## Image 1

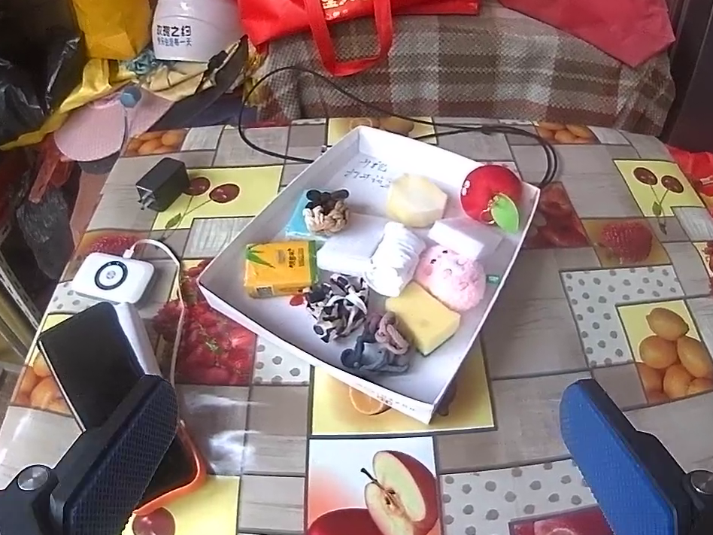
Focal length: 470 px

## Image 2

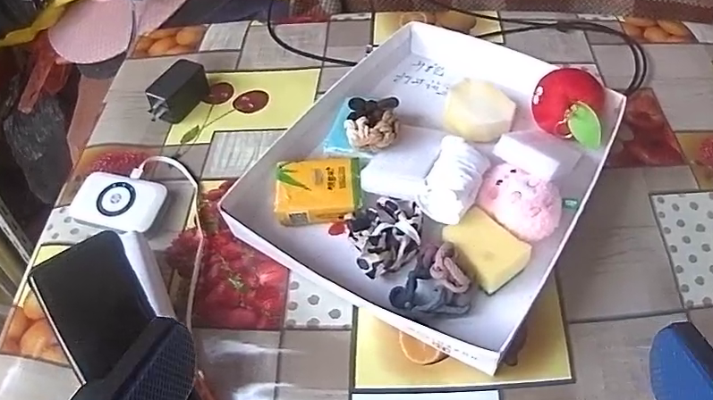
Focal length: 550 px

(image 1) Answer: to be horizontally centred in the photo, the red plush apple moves left.
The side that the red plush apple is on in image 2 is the right.
